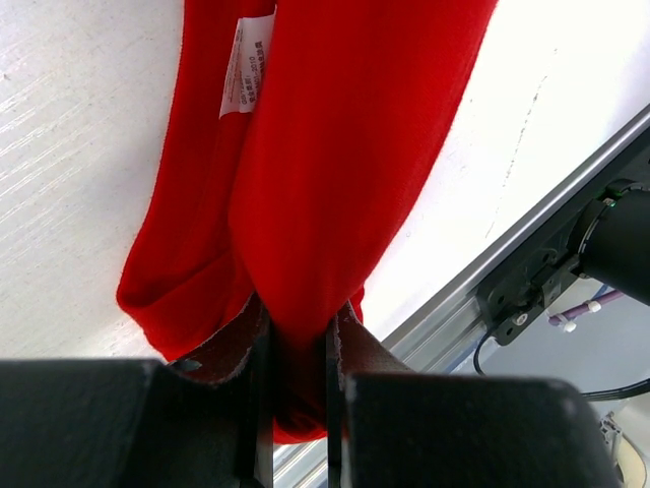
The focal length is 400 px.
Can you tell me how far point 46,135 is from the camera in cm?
10.4

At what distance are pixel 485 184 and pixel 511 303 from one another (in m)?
0.095

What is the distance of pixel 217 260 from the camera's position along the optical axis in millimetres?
132

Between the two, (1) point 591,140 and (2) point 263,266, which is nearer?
(2) point 263,266

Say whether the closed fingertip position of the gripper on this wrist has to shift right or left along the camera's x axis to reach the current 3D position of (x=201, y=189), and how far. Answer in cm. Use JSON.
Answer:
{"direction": "left", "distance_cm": 3.2}

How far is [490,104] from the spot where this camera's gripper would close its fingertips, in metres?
0.118

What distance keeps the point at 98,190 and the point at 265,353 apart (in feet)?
0.241

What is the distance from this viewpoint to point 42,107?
3.97 inches

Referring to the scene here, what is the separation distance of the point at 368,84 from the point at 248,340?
69mm

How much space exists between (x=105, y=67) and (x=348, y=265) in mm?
83

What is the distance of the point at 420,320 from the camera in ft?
0.750

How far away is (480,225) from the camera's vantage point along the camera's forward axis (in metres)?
0.216

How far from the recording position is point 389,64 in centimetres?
9.9

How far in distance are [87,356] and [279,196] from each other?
0.302ft

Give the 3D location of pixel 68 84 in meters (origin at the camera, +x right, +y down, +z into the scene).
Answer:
(-0.066, -0.042, 0.101)

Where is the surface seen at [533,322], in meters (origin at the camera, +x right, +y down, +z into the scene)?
(0.161, 0.058, 0.302)

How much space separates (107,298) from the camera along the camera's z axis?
0.132 meters

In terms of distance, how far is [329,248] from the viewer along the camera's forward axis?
108mm

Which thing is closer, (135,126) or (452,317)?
(135,126)

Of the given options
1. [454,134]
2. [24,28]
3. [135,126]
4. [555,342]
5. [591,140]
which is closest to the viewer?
[24,28]

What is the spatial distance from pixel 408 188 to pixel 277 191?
0.036 m

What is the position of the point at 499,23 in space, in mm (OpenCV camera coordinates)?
(71, -90, 160)

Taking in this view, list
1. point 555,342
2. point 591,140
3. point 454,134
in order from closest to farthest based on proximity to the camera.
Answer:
point 454,134 < point 591,140 < point 555,342

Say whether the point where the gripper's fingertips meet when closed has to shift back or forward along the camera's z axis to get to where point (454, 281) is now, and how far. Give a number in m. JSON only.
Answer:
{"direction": "forward", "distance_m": 0.079}

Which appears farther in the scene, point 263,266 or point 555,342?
point 555,342

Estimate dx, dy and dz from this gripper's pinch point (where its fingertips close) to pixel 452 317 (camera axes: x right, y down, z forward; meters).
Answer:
(0.085, 0.026, 0.095)

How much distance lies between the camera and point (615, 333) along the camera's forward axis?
16.39 inches
